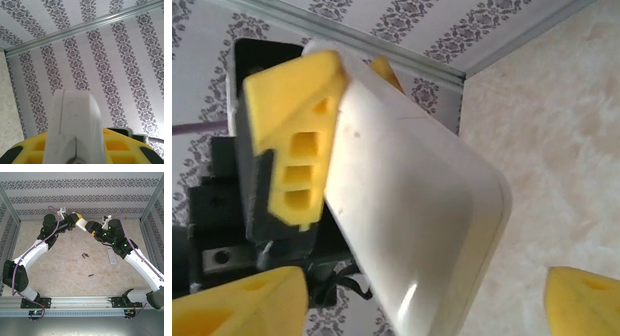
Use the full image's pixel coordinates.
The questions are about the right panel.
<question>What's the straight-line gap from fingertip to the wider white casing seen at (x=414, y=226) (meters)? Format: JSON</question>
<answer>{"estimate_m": 0.017}</answer>
